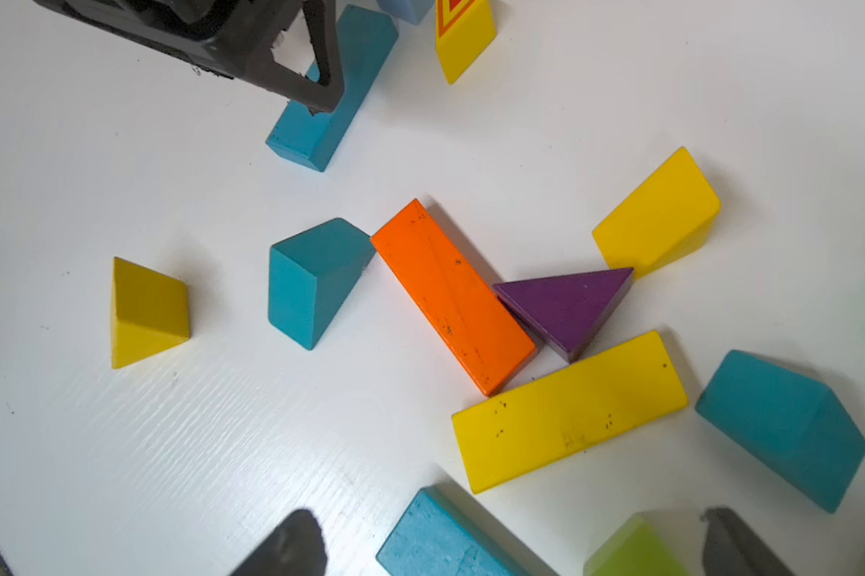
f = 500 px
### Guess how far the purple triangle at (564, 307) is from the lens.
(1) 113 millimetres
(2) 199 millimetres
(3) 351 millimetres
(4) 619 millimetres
(2) 199 millimetres

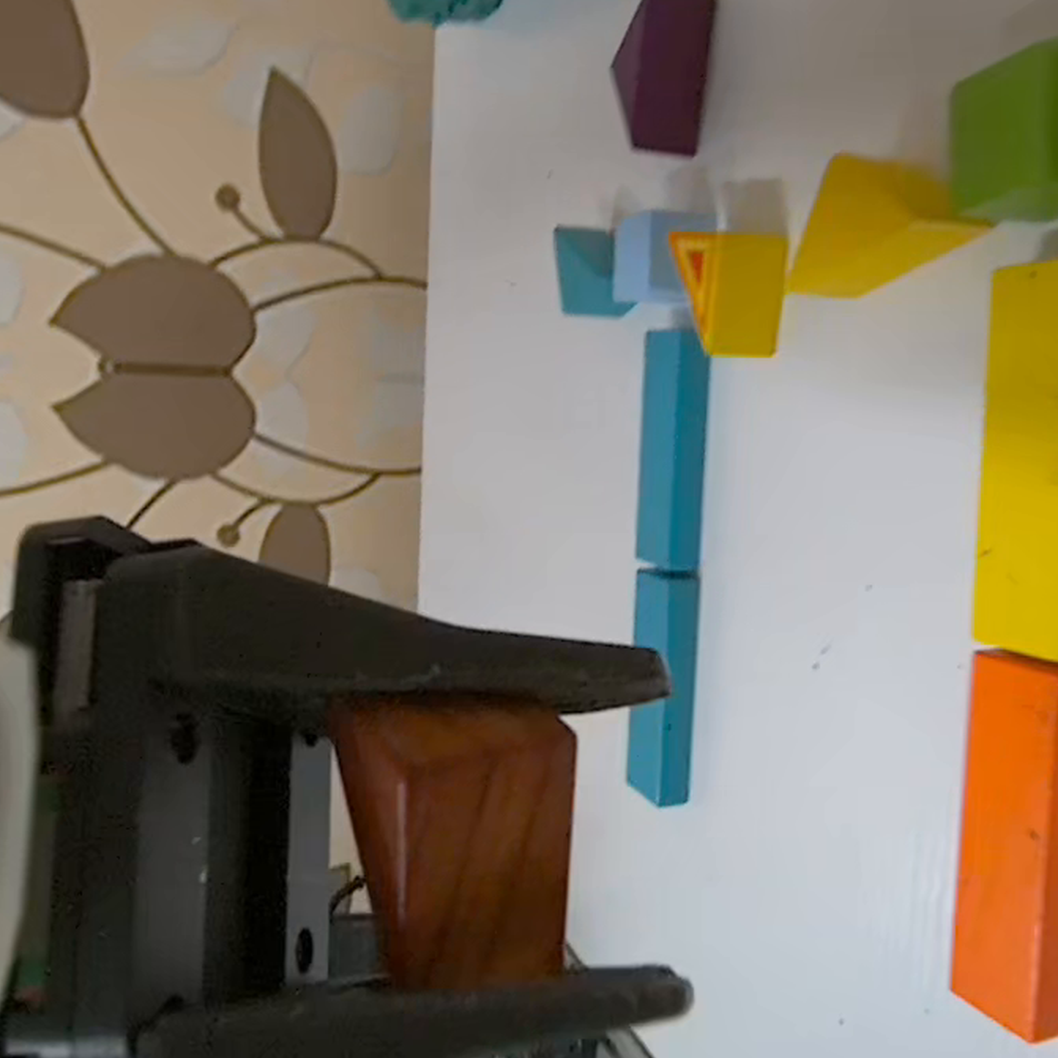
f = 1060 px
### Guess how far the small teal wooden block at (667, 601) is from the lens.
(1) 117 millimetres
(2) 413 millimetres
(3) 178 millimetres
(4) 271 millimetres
(2) 413 millimetres

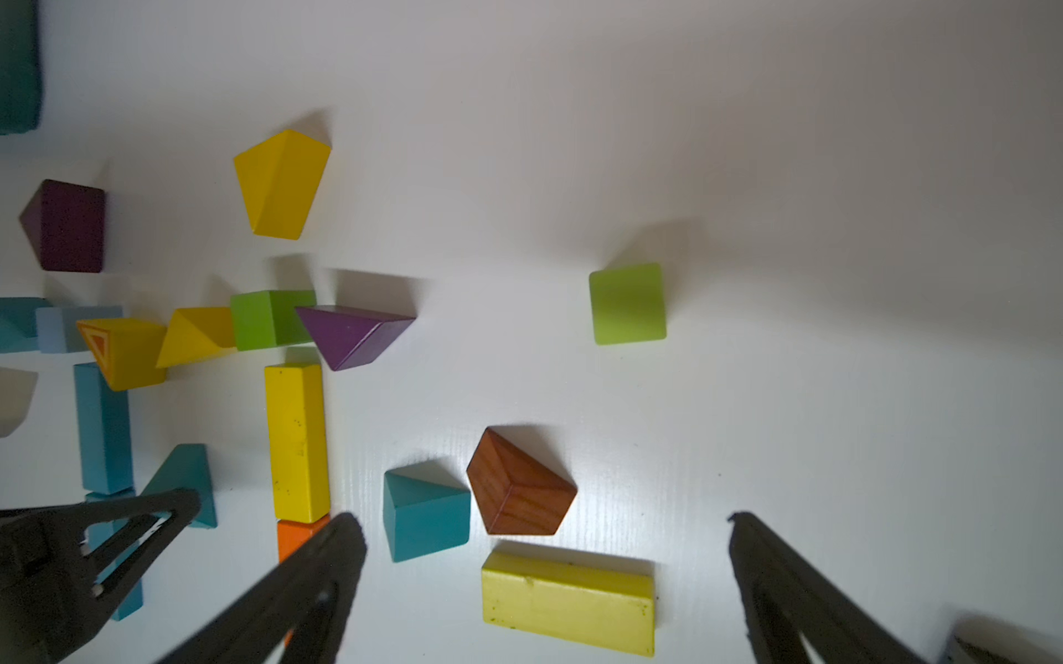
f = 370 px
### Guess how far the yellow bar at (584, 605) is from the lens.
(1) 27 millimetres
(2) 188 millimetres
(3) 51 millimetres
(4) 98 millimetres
(2) 188 millimetres

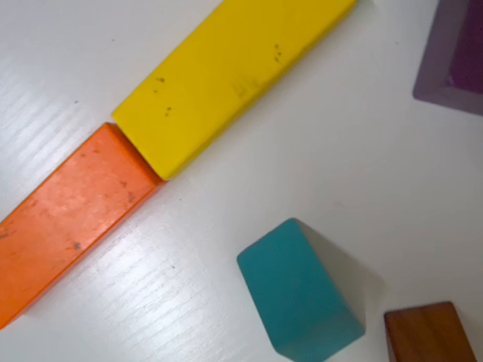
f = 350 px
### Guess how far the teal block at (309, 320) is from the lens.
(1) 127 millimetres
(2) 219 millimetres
(1) 127 millimetres

